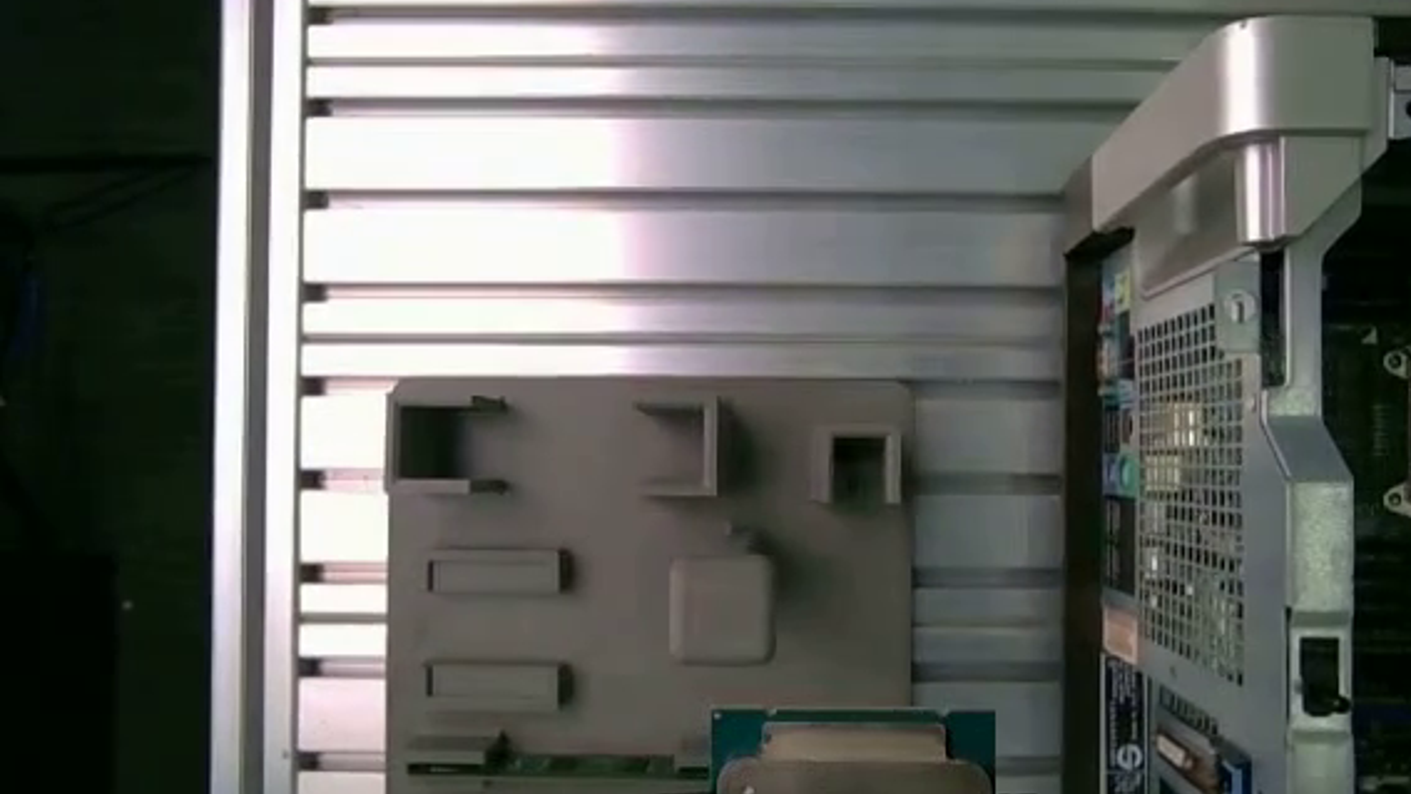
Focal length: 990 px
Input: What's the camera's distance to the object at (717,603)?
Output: Approximately 11 in.
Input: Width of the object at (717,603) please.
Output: Approximately 1 in.
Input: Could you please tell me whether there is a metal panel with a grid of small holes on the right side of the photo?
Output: Yes, there is.
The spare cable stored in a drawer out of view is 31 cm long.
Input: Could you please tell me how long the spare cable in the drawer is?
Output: The spare cable is 31 cm long.
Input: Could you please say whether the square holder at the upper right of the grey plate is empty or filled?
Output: The square holder appears to be empty.
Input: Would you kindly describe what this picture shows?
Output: A grey fixture with raised holders sits on a grooved metal surface, with a processor chip at the bottom edge and part of a computer chassis on the right.
